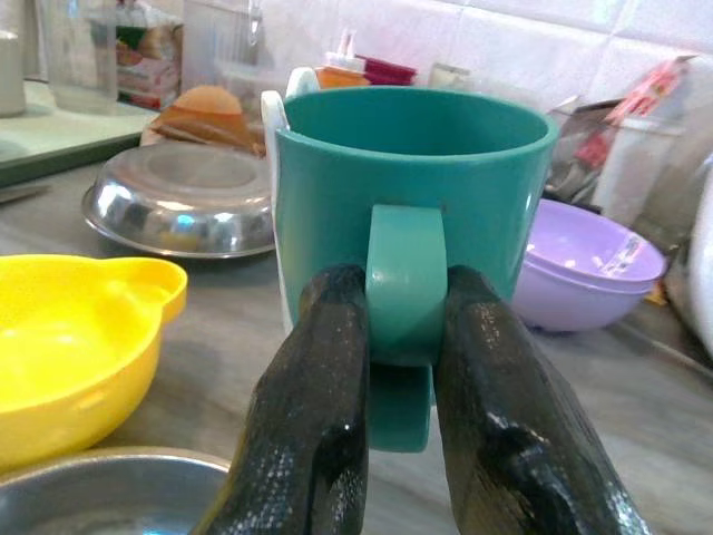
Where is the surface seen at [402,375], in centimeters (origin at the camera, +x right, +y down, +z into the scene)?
(0.9, 2.3, 9.0)

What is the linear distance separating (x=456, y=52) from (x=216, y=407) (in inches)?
22.63

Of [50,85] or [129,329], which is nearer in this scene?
[129,329]

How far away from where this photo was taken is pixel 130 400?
185 millimetres

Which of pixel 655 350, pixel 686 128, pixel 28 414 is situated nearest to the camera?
pixel 28 414

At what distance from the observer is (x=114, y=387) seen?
0.170m

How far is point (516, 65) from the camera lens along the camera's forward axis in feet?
1.985

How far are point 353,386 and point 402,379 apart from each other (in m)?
0.032

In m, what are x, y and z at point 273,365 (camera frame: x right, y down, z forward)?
(-0.012, 0.015, 0.066)

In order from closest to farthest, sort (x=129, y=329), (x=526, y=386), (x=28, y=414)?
(x=526, y=386) → (x=28, y=414) → (x=129, y=329)

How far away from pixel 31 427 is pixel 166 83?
681mm

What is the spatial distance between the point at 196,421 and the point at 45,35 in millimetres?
592

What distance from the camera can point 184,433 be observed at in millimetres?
218

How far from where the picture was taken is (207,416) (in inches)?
9.08

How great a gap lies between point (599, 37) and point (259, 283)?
1.686 ft

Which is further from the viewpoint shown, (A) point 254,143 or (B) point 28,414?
(A) point 254,143

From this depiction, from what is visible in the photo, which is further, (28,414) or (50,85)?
(50,85)

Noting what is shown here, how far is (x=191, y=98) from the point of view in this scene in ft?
1.631

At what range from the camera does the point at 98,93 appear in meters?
0.608

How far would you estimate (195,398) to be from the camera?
0.240 metres

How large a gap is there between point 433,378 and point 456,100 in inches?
4.47

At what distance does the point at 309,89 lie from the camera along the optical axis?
0.158m

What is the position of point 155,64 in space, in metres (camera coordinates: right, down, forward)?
(-0.308, -0.297, 0.687)
